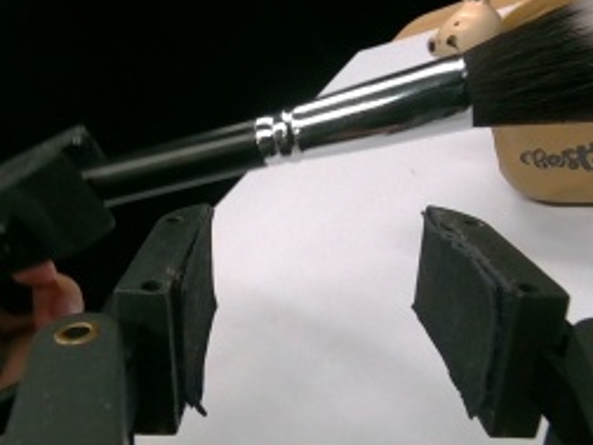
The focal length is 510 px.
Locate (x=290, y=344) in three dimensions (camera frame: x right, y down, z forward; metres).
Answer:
(-0.004, 0.069, 0.289)

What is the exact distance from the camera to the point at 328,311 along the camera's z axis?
0.292 m

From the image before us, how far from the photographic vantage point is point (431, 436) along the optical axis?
0.198 meters

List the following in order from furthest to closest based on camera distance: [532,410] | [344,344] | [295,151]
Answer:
[344,344], [295,151], [532,410]

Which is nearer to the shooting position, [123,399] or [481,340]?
[123,399]

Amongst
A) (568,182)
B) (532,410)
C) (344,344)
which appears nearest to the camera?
(532,410)

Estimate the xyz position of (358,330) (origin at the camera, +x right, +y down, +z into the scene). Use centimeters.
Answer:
(3.2, 5.6, 26.5)

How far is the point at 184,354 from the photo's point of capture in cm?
7.8

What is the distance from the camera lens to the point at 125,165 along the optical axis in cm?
12.6

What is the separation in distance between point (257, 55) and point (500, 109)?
1105 millimetres

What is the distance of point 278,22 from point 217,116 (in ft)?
0.848

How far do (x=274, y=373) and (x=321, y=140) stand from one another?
19.7 centimetres

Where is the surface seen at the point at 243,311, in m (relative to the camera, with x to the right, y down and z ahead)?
(-0.036, 0.060, 0.344)

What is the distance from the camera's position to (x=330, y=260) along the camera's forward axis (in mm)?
328

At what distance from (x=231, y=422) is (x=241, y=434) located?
0.038 ft

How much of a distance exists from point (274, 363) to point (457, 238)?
0.702 feet

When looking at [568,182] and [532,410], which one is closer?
[532,410]

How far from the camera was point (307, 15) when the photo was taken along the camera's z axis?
1183 mm

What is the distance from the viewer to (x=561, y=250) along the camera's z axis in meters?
0.227

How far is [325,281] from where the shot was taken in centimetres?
31.4

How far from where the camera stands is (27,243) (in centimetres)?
12.5

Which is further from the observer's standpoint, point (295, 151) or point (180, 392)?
point (295, 151)
